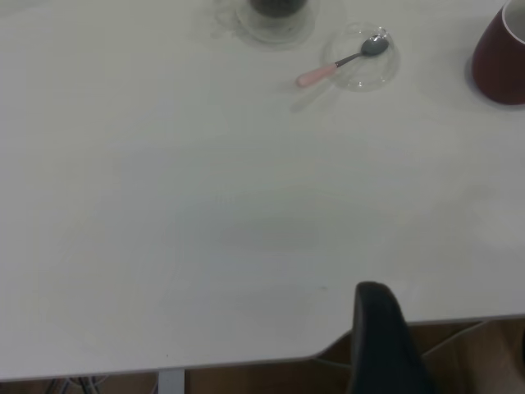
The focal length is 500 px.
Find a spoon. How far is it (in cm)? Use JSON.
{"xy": [376, 44], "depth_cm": 59.0}
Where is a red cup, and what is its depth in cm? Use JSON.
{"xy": [498, 59], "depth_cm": 51.2}
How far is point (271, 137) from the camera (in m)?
0.545
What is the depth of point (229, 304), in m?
0.468
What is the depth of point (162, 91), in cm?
57.4
